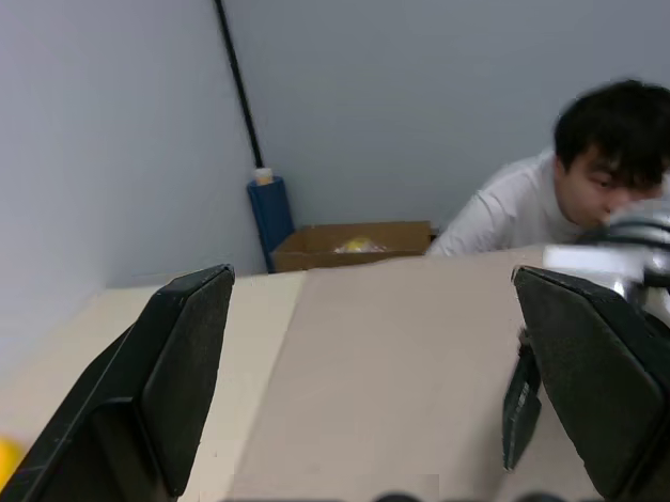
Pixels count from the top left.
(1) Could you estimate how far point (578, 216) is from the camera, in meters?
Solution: 0.713 m.
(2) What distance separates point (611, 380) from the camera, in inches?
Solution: 2.6 in.
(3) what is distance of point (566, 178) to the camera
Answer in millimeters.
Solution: 705 mm.
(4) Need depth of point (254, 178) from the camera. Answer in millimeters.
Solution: 1197 mm.
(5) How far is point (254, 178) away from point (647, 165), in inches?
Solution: 35.6 in.
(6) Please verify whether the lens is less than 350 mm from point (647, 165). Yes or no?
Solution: No.
